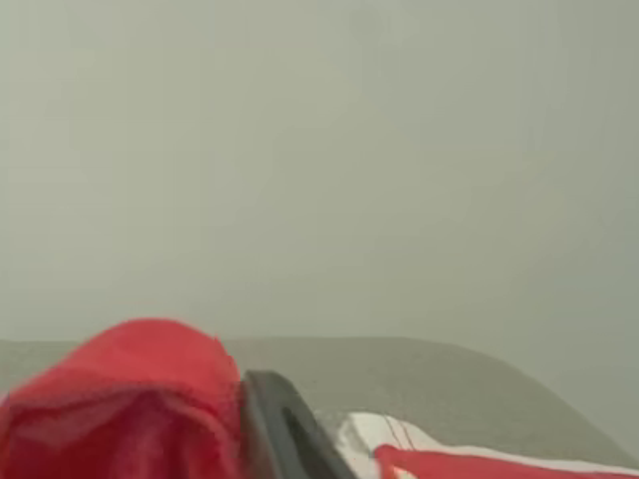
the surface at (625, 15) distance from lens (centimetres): 63.6
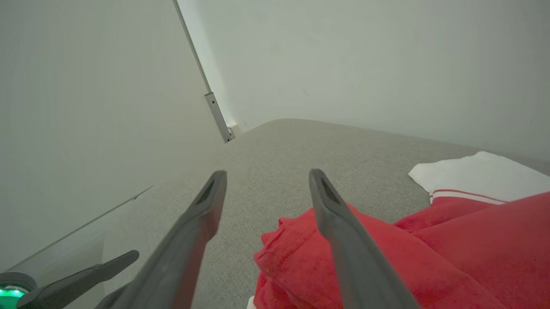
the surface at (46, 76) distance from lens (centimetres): 67.0
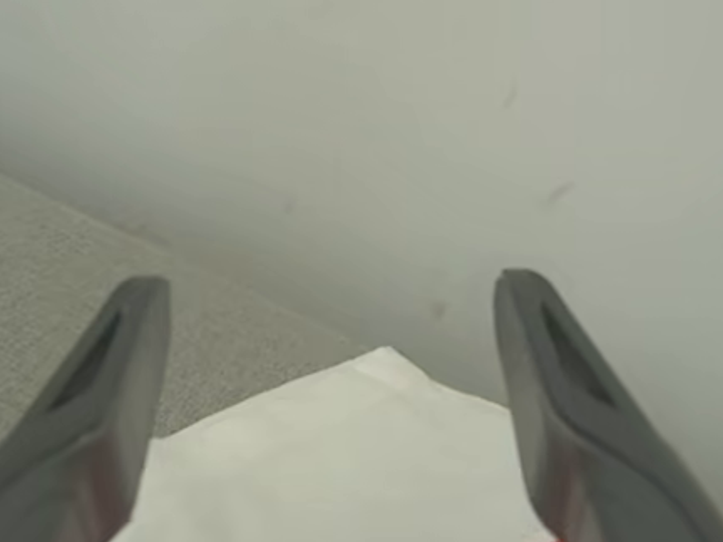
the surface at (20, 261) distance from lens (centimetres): 25.9
